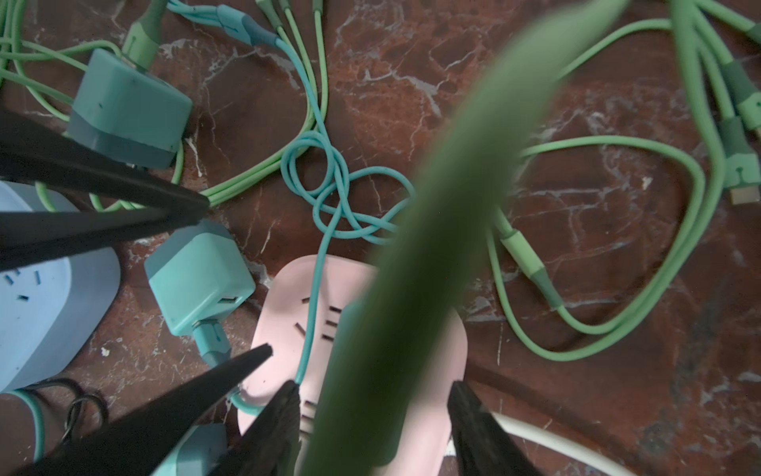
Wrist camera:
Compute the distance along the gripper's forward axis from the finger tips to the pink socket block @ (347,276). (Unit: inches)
1.7
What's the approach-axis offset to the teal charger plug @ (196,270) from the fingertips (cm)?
5.5
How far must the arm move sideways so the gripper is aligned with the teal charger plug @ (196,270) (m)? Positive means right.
-0.087
